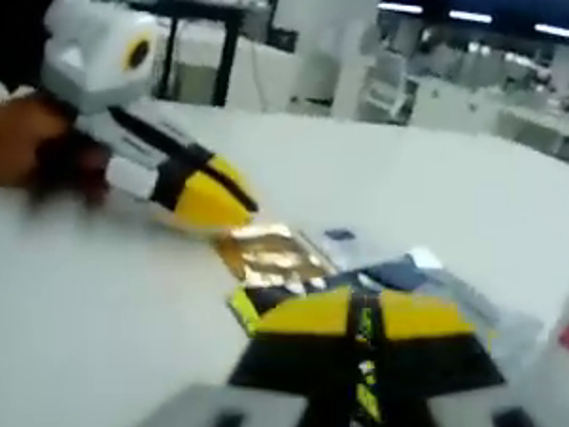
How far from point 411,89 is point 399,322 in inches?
140.07

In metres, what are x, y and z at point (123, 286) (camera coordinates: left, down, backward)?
(0.094, 0.046, -0.218)

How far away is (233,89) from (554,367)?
7.108 feet

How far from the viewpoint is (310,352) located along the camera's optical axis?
0.286 ft

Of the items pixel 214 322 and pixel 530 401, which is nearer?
pixel 530 401

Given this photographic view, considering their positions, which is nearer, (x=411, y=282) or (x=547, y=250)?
(x=411, y=282)

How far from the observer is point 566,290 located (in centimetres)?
27.6

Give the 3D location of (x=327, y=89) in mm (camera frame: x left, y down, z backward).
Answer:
(-538, -1572, -4857)

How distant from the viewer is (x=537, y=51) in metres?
4.30

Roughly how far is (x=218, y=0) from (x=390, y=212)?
47.7cm

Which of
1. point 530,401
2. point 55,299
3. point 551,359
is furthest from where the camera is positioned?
point 55,299

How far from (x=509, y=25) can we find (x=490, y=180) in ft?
17.54

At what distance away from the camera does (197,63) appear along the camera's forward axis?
2.07 metres

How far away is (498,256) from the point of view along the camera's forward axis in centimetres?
32.8

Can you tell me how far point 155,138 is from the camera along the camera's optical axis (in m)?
0.28

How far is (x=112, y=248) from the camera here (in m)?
0.25

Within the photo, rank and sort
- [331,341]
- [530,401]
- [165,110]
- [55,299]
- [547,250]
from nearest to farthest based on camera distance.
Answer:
[530,401], [331,341], [55,299], [547,250], [165,110]

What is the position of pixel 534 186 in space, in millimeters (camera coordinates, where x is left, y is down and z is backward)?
(-410, -29, -568)

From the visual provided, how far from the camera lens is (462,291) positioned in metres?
0.26

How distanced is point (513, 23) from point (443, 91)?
9.799ft

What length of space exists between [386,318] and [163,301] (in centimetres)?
15.1

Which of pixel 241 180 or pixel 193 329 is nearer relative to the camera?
pixel 193 329

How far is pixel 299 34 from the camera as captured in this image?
457.7 cm
